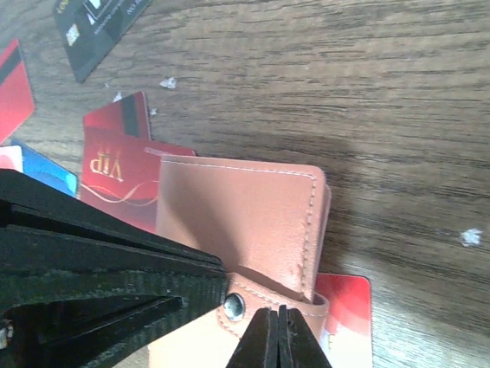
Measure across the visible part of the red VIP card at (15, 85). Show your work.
Actual span ~ 6.1 cm
Endpoints: (15, 40), (15, 130)
Apparent span = 130 - 40 = 90 px
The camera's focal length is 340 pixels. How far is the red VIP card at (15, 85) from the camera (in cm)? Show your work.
Distance = focal length * actual span / apparent span = 340 * 6.1 / 90 = 23.0 cm
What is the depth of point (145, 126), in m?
0.170
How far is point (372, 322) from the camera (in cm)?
11.9
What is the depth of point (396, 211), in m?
0.112
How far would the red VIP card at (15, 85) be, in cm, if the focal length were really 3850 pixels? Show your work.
Distance = focal length * actual span / apparent span = 3850 * 6.1 / 90 = 260.9 cm
